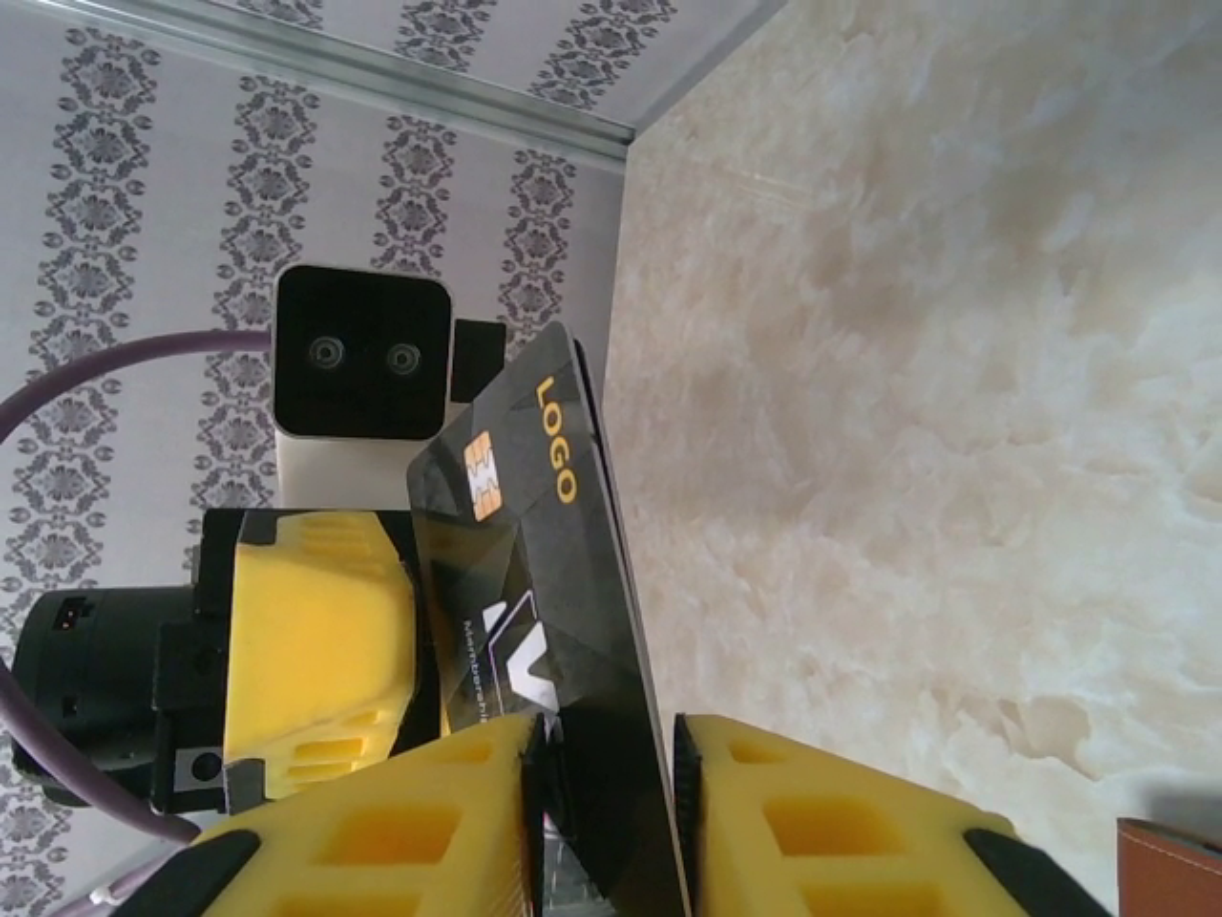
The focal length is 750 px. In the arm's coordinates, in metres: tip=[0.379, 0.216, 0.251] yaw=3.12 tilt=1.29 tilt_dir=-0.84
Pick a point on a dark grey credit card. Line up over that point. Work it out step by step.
Dark grey credit card: at (520, 539)
Going straight down, the gripper lands at: (616, 750)
Error right in the picture: about -0.003 m
Error up in the picture: about 0.027 m
Picture right, in the arm's axes = (cos(yaw), sin(yaw)) = (cos(3.12), sin(3.12)) = (-1.000, 0.022)
Picture up, in the arm's axes = (-sin(yaw), cos(yaw)) = (-0.022, -1.000)
Move = error right * picture right + error up * picture up = -0.003 * (-1.000, 0.022) + 0.027 * (-0.022, -1.000) = (0.002, -0.027) m
Target = tip + move = (0.379, 0.216) + (0.002, -0.027) = (0.381, 0.189) m
Distance to move = sqrt(0.002^2 + (-0.027)^2) = 0.027 m
Lined up already (within 0.02 m)? 0.027 >= 0.02, so no
